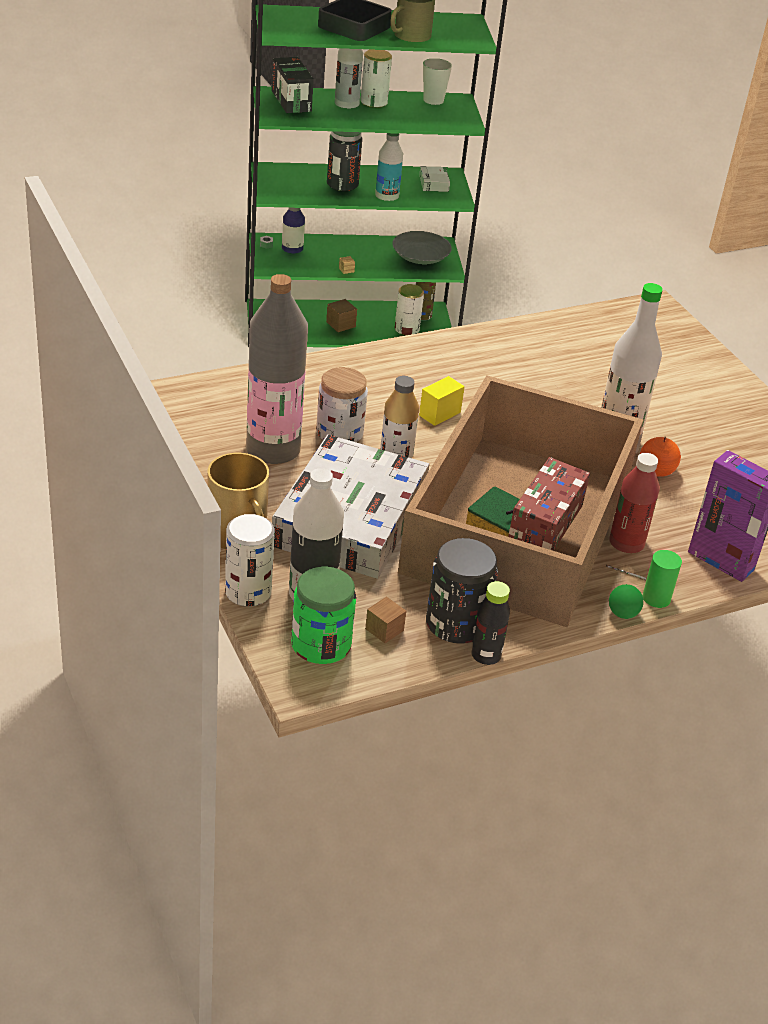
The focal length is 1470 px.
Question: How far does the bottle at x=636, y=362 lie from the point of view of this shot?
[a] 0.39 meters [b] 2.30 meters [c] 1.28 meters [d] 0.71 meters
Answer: b

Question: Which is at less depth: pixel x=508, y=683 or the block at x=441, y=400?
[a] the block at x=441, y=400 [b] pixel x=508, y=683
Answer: a

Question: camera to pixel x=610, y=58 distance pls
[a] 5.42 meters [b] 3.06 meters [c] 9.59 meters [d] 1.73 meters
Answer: a

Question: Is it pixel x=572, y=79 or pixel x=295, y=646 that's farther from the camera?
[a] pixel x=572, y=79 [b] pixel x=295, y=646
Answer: a

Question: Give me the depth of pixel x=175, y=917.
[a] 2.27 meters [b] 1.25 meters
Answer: a

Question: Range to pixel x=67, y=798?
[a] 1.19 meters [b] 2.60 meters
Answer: b

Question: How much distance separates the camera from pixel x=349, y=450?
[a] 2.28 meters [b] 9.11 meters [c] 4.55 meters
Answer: a

